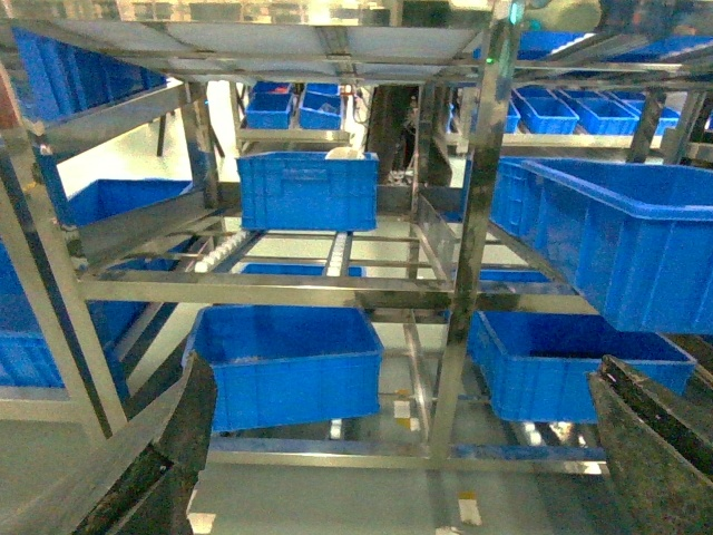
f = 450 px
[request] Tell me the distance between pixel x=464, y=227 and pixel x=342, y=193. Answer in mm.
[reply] Roughly 394 millimeters in a straight line.
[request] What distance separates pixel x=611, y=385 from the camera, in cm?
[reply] The camera is 10.0 centimeters from pixel x=611, y=385.
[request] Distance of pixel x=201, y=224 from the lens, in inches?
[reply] I'd estimate 47.0 inches.
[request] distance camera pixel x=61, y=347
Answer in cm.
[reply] I'd say 79.7 centimeters.
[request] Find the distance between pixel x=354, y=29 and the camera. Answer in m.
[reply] Roughly 0.609 meters.
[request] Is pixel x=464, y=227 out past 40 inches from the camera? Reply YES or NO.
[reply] NO.
